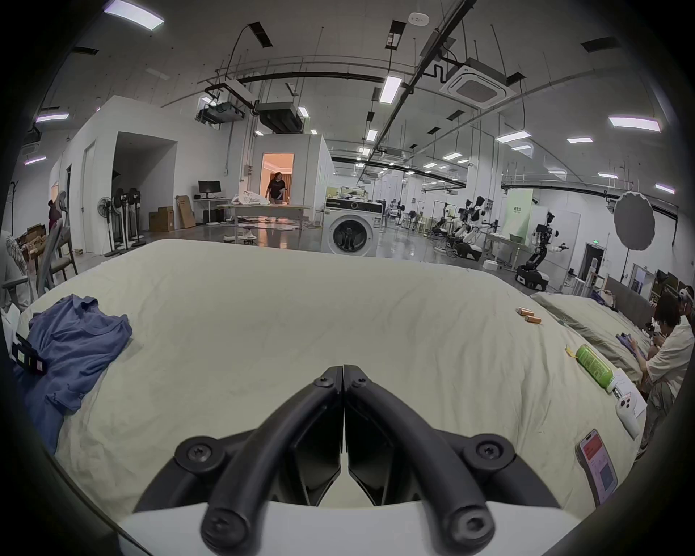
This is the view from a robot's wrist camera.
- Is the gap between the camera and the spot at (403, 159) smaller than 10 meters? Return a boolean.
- True
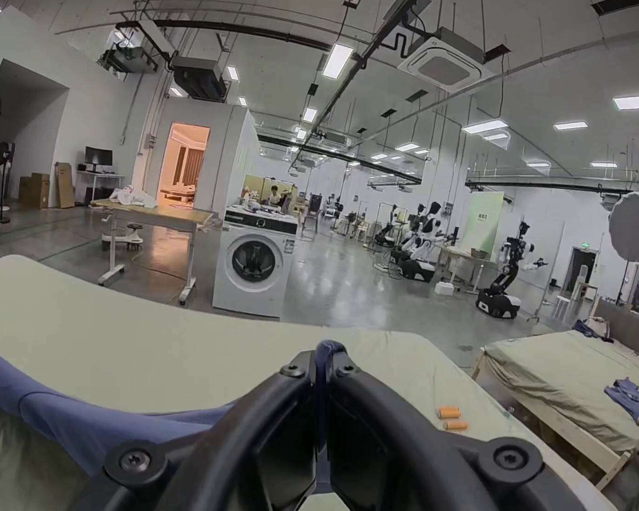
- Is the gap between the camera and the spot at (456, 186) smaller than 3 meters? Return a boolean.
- False
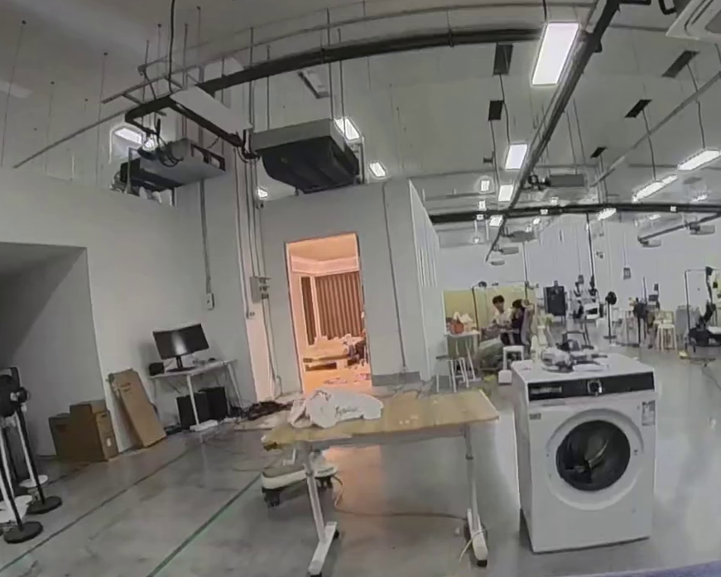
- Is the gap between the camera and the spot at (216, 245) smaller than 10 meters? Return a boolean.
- True
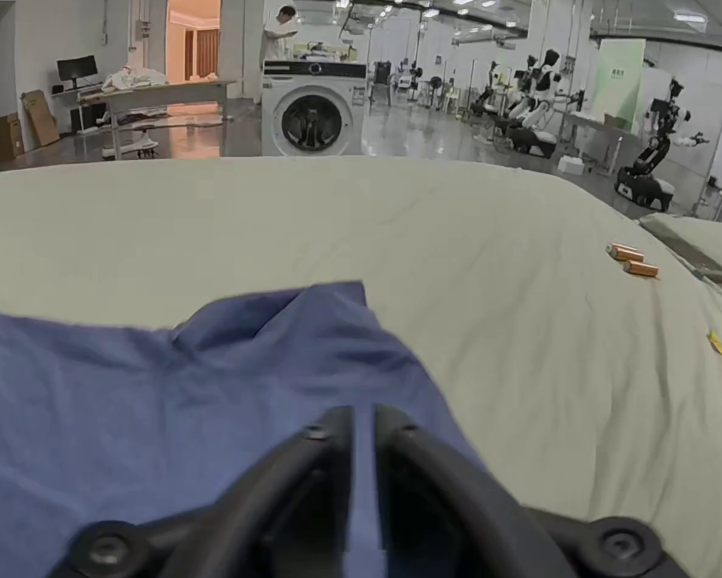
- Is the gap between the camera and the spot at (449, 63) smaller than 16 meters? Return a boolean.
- True
